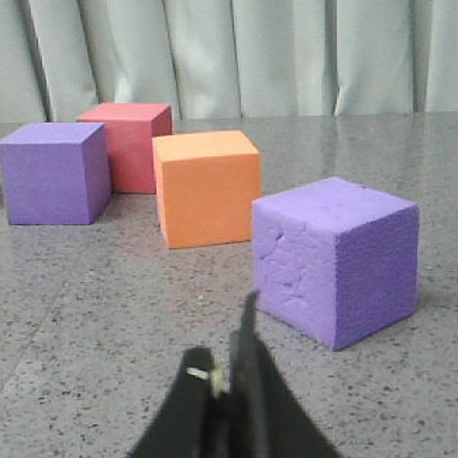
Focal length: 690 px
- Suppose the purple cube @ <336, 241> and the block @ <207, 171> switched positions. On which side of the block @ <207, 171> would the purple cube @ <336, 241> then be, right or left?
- Left.
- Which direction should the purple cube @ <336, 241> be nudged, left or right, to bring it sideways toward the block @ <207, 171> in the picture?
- Left.
